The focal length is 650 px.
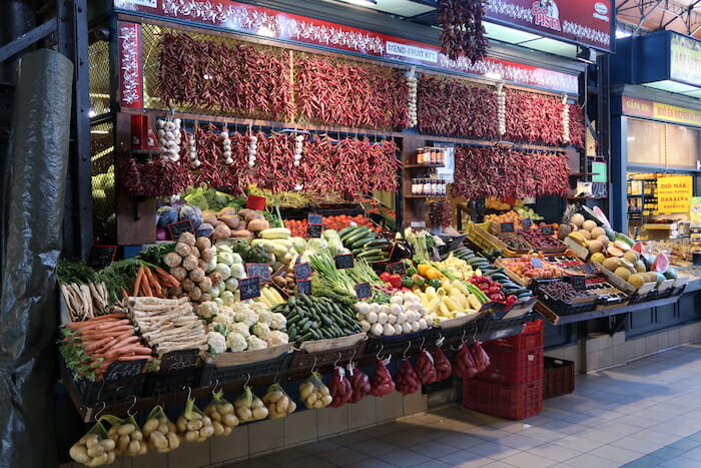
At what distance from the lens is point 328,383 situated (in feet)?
18.3

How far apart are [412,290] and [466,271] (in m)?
0.87

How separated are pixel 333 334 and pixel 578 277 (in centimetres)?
376

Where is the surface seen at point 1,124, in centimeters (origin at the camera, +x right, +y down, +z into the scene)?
(-256, -80, 478)

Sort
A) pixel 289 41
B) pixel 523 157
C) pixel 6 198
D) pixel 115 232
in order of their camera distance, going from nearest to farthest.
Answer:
pixel 6 198 < pixel 115 232 < pixel 289 41 < pixel 523 157

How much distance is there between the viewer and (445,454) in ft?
19.4

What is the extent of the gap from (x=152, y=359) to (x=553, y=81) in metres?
7.48

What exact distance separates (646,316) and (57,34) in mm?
9011

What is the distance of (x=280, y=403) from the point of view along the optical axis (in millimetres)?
4547

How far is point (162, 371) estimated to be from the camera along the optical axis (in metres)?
3.90

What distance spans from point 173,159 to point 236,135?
77cm

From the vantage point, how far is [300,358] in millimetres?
4586

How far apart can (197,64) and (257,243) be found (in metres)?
1.69

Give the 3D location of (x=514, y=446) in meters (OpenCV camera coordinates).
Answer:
(1.52, 1.97, 6.05)

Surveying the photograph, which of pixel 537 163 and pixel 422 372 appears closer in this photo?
pixel 422 372

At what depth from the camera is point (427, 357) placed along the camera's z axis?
5578 millimetres

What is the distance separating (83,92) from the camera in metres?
5.21

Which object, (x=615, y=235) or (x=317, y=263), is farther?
(x=615, y=235)

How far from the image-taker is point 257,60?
627 centimetres

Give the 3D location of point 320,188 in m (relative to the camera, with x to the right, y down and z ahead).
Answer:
(-0.31, -0.47, 6.78)

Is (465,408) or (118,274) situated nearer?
(118,274)

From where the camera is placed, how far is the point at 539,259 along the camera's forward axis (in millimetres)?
7930

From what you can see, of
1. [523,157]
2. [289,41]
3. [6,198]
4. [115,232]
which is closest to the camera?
[6,198]
